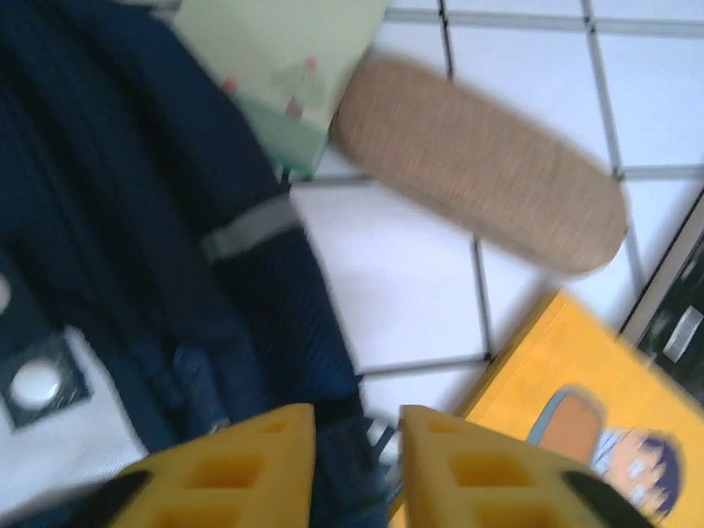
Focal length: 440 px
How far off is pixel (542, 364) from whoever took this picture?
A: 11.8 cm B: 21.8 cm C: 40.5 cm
B
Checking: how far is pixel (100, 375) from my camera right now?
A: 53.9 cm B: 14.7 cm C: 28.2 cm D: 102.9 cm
B
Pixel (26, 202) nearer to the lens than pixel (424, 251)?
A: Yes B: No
A
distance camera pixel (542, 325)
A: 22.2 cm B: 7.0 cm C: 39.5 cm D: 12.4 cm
A
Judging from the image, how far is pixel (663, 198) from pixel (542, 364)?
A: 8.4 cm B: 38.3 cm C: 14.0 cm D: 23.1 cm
C
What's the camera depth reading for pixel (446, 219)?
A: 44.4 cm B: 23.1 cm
B
